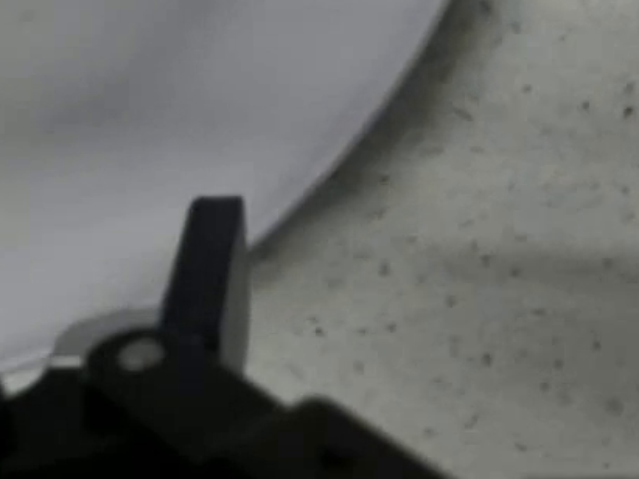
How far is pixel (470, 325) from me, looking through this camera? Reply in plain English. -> 9.6 inches, roughly.
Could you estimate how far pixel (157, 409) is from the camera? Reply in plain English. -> Depth: 4.2 inches.
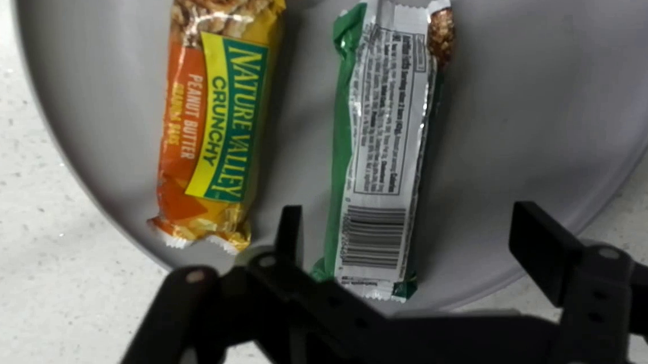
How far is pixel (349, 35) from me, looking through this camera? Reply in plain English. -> 6.4 inches, roughly.
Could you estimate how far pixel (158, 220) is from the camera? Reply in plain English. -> Depth: 7.6 inches.
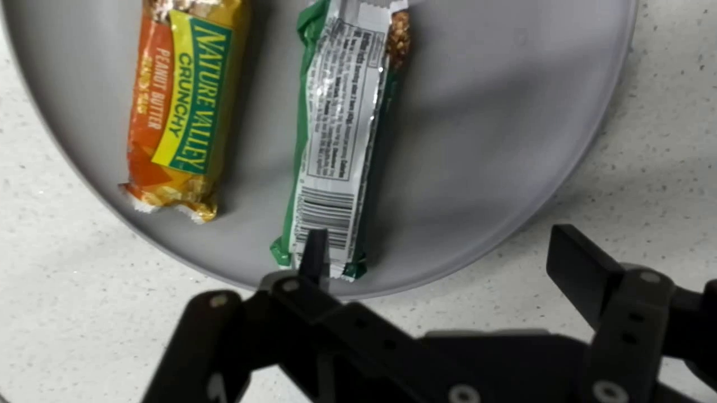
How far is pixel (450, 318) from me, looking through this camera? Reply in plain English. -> 10.1 inches, roughly.
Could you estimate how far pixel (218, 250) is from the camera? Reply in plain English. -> Depth: 8.9 inches.
